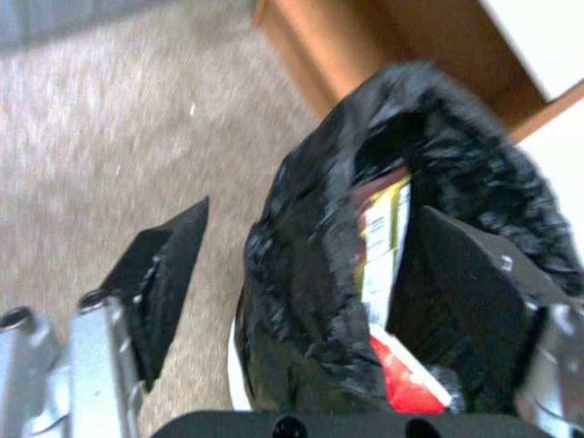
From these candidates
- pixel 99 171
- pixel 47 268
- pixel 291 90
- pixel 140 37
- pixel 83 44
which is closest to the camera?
pixel 47 268

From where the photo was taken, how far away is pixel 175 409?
0.311 m

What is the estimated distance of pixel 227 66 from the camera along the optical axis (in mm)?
489

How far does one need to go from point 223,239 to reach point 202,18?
0.974ft

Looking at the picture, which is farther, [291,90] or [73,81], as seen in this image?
[291,90]

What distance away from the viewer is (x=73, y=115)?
1.159 ft

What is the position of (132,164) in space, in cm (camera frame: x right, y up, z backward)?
(-19.7, 5.0, -36.9)

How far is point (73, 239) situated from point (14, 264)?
0.161ft

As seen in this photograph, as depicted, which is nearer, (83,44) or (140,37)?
(83,44)

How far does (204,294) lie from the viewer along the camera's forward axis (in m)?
0.360

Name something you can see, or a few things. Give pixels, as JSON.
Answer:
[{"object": "black bag", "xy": [463, 159]}, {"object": "yellow-and-white snack wrapper", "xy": [382, 243]}, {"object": "red-white wrapper", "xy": [407, 377]}]

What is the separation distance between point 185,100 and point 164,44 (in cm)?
7.9

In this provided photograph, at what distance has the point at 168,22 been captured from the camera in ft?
1.510

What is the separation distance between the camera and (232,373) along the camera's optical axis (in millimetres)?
343

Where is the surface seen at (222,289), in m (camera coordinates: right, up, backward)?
(-0.085, -0.068, -0.372)

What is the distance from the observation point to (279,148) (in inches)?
19.17

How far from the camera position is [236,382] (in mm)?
340

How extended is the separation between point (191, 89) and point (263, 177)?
14.5 centimetres
